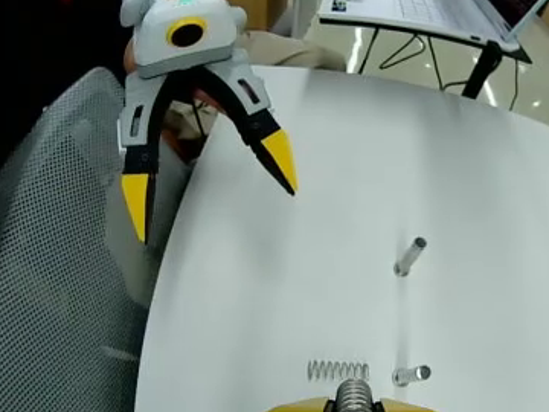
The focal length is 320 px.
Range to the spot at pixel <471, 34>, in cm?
About 31.5 centimeters

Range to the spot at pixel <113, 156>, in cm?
About 29.9 centimeters

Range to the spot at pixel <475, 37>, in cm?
About 31.2 centimeters

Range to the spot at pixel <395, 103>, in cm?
About 44.7 centimeters

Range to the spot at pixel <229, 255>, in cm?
About 32.0 centimeters

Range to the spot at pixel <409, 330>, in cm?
About 26.3 centimeters

